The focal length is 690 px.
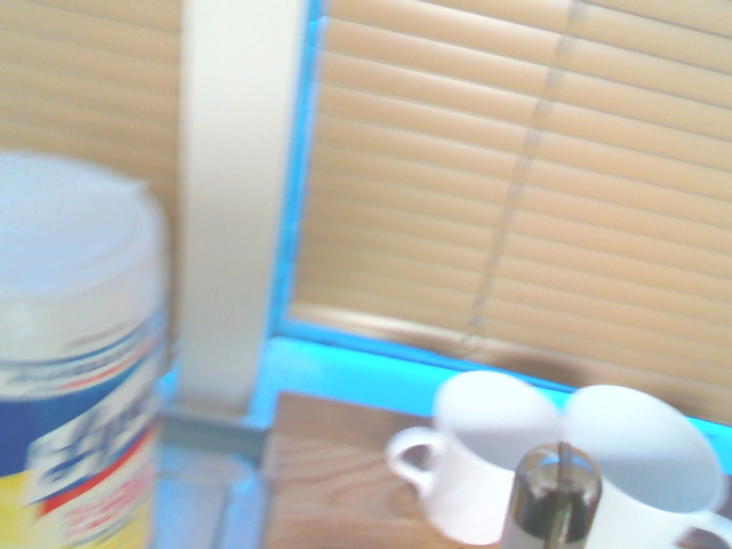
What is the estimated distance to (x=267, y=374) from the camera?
60.6cm

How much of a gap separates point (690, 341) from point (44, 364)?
483mm

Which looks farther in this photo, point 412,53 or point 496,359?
point 496,359

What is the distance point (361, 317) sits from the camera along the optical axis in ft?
1.77

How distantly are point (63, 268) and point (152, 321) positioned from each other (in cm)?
4.7

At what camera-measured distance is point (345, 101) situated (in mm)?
451

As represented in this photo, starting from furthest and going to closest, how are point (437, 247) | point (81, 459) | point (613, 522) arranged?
point (437, 247) → point (613, 522) → point (81, 459)

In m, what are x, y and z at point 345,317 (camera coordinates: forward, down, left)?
(0.540, 0.038, 0.017)

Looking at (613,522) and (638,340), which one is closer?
(613,522)

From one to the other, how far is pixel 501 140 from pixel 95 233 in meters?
0.29

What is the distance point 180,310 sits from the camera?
0.52 metres

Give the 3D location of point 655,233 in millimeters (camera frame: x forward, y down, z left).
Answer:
(502, -25, -207)

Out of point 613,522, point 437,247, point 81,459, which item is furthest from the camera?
point 437,247

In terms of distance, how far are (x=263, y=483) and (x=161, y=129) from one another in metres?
0.24

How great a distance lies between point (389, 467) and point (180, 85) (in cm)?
28.5

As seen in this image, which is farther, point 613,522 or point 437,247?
point 437,247

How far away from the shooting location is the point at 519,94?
0.45 m

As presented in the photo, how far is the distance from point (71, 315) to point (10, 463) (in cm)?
6.7

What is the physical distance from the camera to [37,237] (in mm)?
255

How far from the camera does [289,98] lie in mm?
432

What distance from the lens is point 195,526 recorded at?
1.292 ft

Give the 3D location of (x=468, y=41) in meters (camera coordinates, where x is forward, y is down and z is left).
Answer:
(0.430, -0.140, -0.062)

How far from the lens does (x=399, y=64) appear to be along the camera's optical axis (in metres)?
0.44
